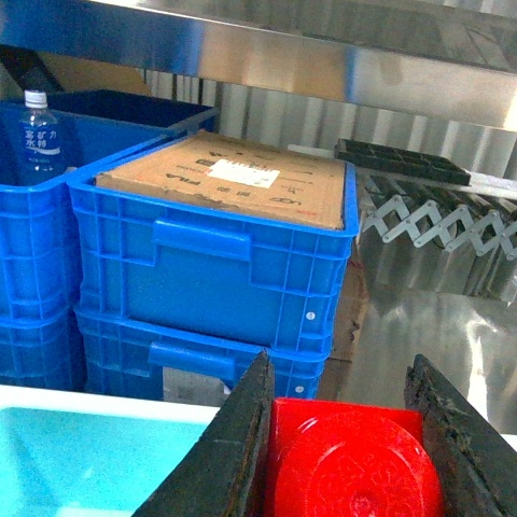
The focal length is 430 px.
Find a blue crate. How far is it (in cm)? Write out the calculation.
Pixel: (229, 275)
Opposite edges: (82, 253), (346, 259)
Size in the image = sqrt((346 - 82)**2 + (259 - 253)**2) = 264 px
True size ~ 29.6 cm
Distance from the camera = focal length * true size / size in the image = 430 * 29.6 / 264 = 48.2 cm
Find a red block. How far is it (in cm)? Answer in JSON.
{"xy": [344, 460], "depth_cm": 7.0}
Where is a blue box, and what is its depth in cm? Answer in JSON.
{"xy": [16, 352], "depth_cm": 49.3}
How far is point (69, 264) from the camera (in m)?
0.51
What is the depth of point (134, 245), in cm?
47.3
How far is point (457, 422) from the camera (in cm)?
7.5
